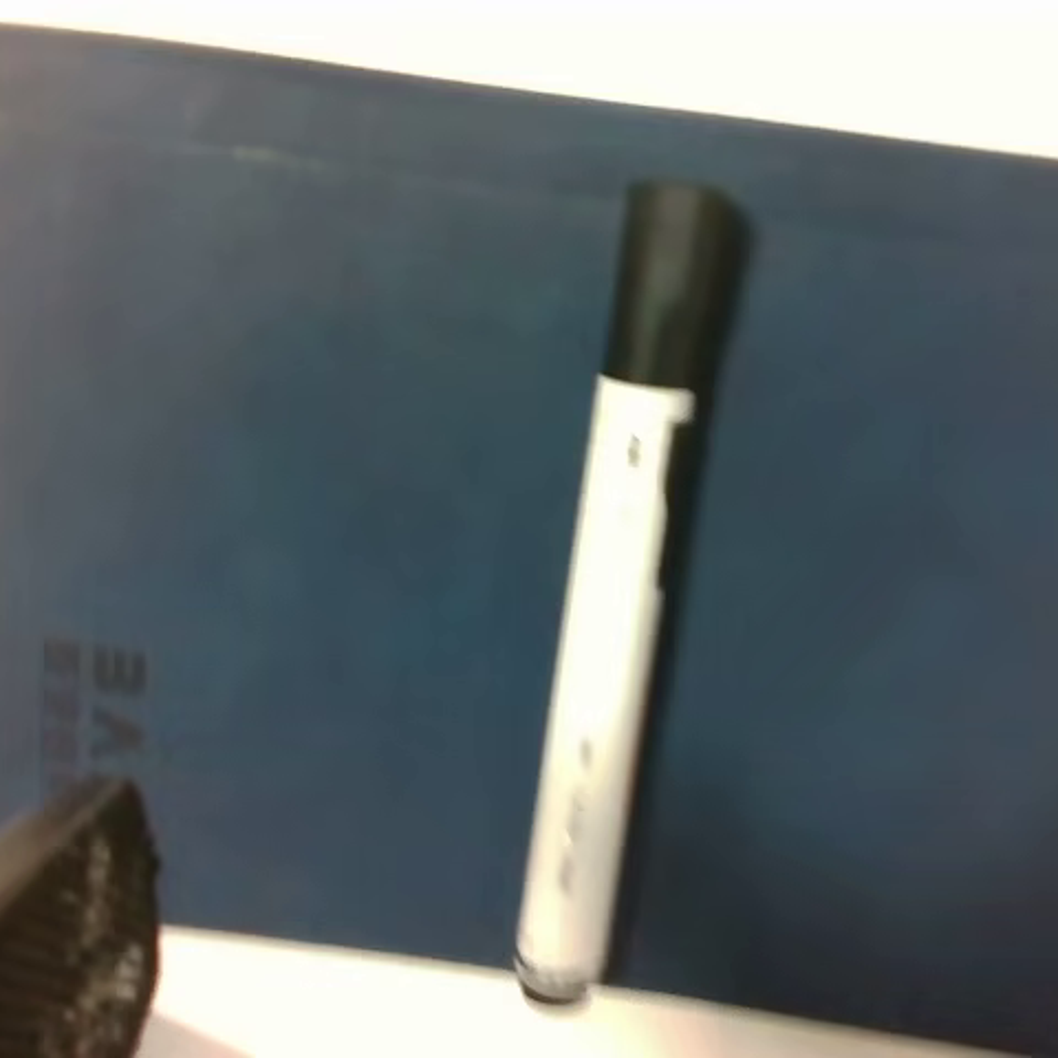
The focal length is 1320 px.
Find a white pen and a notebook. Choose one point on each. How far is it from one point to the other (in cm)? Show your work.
White pen: at (679, 254), depth ≈ 20.4 cm
Notebook: at (287, 303), depth ≈ 22.2 cm
Difference across the image ≈ 6.5 cm
Depth difference = 22.2 − 20.4 = 1.8 cm
Distance = √(difference across the image² + depth difference²) = √(6.5² + 1.8²) = 6.7 cm
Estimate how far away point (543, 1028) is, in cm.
27.4
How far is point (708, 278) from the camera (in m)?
0.207
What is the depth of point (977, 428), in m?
0.217
